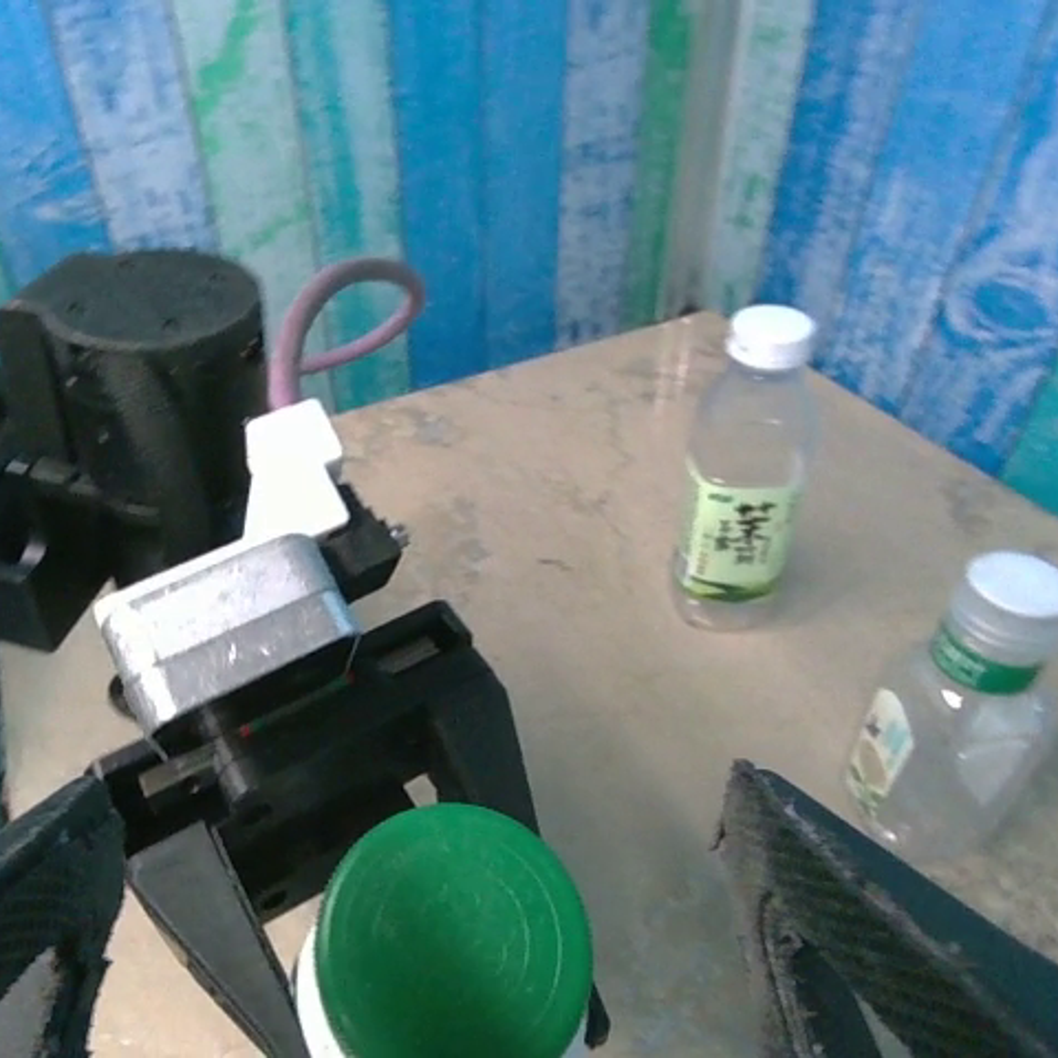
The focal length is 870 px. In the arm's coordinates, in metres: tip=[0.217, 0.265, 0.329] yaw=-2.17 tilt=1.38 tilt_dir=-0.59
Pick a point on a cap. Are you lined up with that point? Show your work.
Cap: at (452, 929)
Going straight down, the gripper lands at: (433, 954)
Offset right in the picture ≈ 0.002 m
Offset up in the picture ≈ 0.004 m
Picture right, in the arm's axes = (cos(yaw), sin(yaw)) = (cos(-2.17), sin(-2.17)) = (-0.564, -0.826)
Picture up, in the arm's axes = (-sin(yaw), cos(yaw)) = (0.826, -0.564)
Move = offset right * picture right + offset up * picture up = 0.002 * (-0.564, -0.826) + 0.004 * (0.826, -0.564) = (0.002, -0.004) m
New position = tip + move = (0.217, 0.265) + (0.002, -0.004) = (0.219, 0.261) m
Distance to move = sqrt(0.002^2 + (-0.004)^2) = 0.004 m
Lined up (within 0.02 m)? 0.004 < 0.02, so yes
